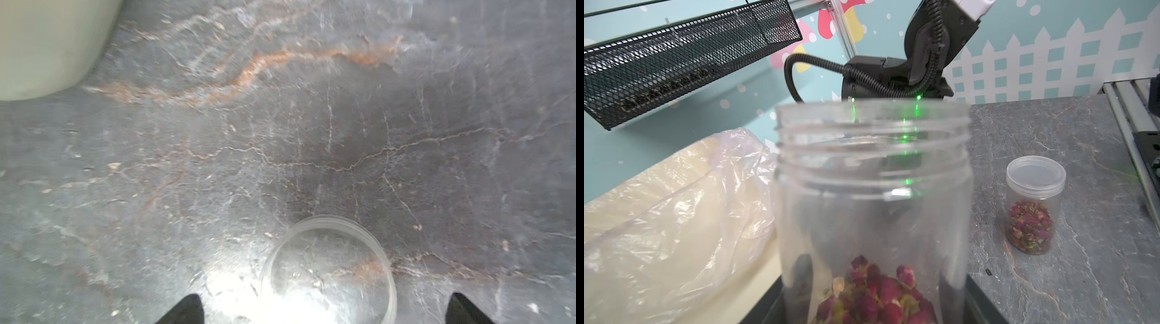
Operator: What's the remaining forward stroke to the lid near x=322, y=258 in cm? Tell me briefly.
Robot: Approximately 4.2 centimetres.
